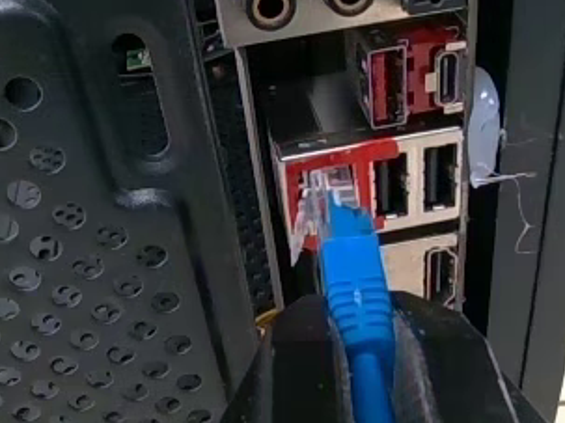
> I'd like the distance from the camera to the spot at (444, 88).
4.9 in
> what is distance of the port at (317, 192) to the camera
5.0 in
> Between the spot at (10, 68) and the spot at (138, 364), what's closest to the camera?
The spot at (10, 68)
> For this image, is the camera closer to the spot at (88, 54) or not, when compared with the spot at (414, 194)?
Yes
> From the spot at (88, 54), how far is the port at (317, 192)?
1.8 in
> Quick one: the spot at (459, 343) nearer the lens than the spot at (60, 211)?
Yes
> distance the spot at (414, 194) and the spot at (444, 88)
0.8 in
